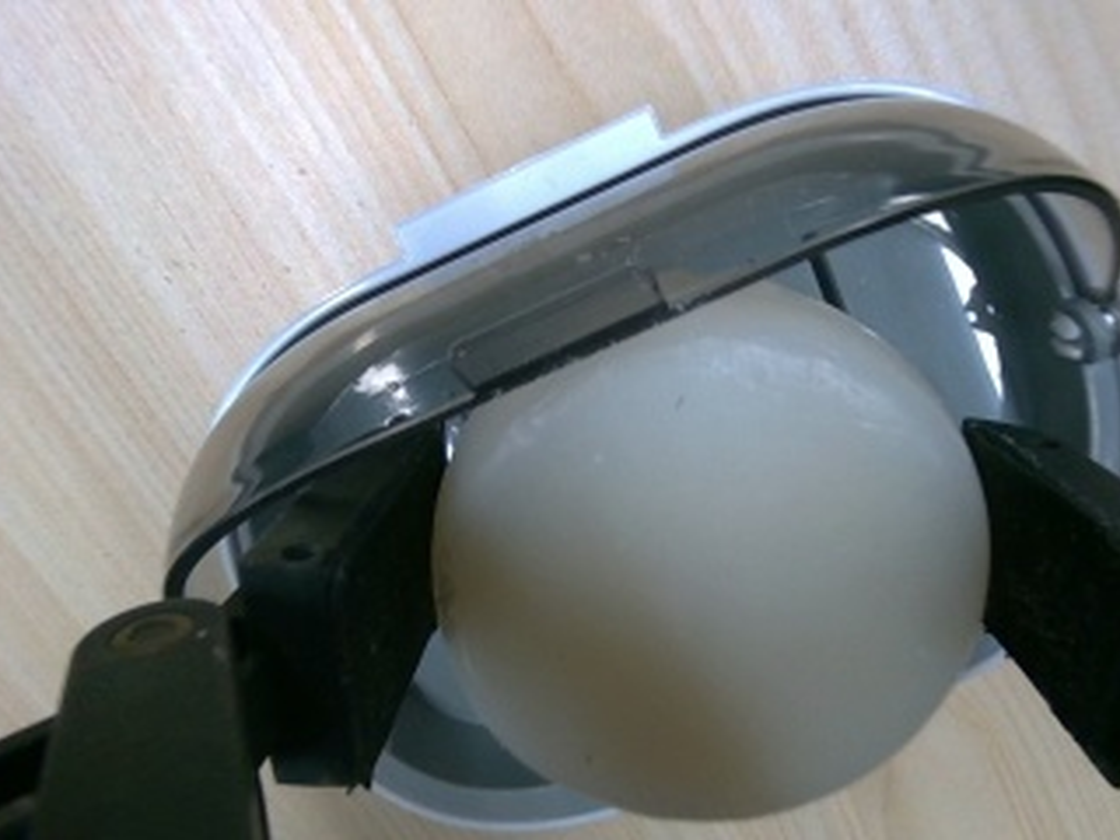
How wide must the gripper open to fit around the pale rounded soap bar at pixel 712,516 in mm? Just the number. 59
